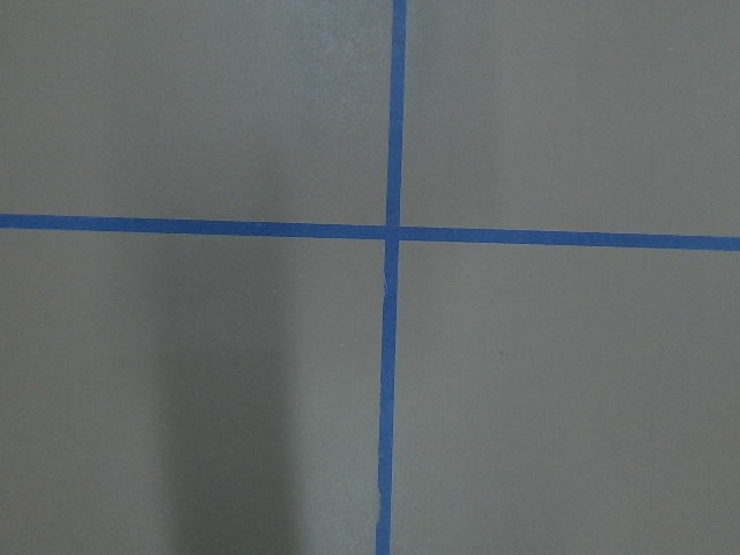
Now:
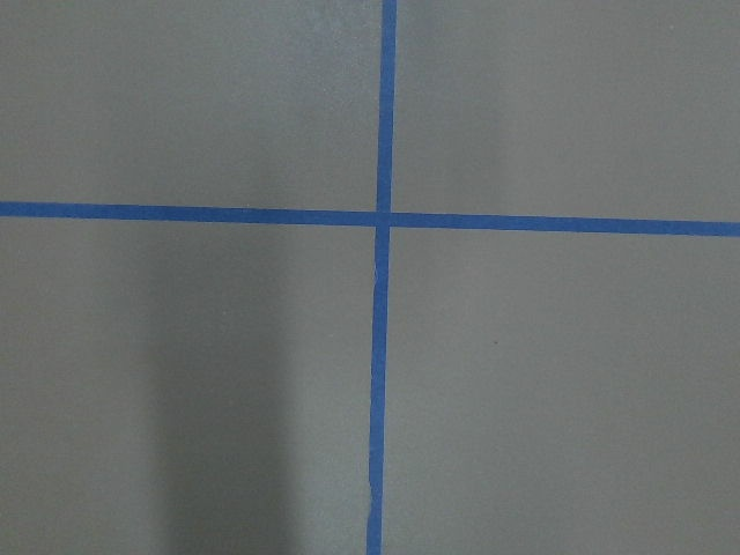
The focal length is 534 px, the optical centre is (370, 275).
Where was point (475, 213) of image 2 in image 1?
[481, 227]
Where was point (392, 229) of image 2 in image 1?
[401, 242]
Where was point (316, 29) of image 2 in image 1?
[328, 50]
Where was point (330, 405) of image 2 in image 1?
[340, 413]
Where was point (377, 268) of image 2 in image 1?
[386, 280]
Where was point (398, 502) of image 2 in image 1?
[406, 508]
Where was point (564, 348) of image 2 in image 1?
[567, 358]
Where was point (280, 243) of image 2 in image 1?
[292, 256]
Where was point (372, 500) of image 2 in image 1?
[381, 506]
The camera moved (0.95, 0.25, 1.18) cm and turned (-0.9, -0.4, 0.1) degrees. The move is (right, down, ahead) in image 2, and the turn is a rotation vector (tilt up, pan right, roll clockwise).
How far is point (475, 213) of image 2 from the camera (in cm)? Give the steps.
Same point in image 1: (481, 227)
Lens distortion: small
With the camera's turn undone = (481, 227) rotated by (0.9, 0.4, -0.1) degrees = (485, 218)
Parallax in x = 485 - 475 = 10 px
Pixels from centre = 485 - 370 = 115 px
Depth = (focal length * move right - pixels from centre * move ahead) / parallax = (534 * 0.95 - 115 * 1.18) / 10 = (507.3 - 135.7) / 10 = 371.6 / 10 = 37.2 cm
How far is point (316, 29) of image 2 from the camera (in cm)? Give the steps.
Same point in image 1: (328, 50)
Lens distortion: small
With the camera's turn undone = (328, 50) rotated by (0.9, 0.4, -0.1) degrees = (331, 40)
Parallax in x = 331 - 316 = 15 px
Pixels from centre = 331 - 370 = -39 px
Depth = (focal length * move right - pixels from centre * move ahead) / parallax = (534 * 0.95 - (-39) * 1.18) / 15 = (507.3 - (-46.02)) / 15 = 553.32 / 15 = 36.9 cm
